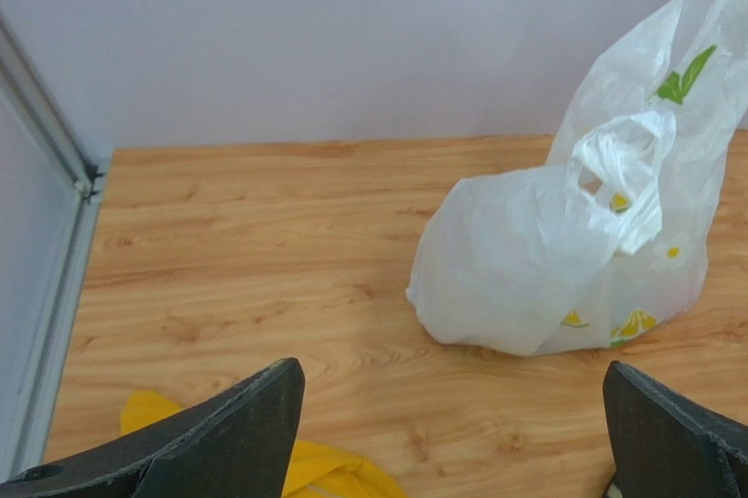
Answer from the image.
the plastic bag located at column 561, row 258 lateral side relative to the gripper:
right
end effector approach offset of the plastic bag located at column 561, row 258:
7.2in
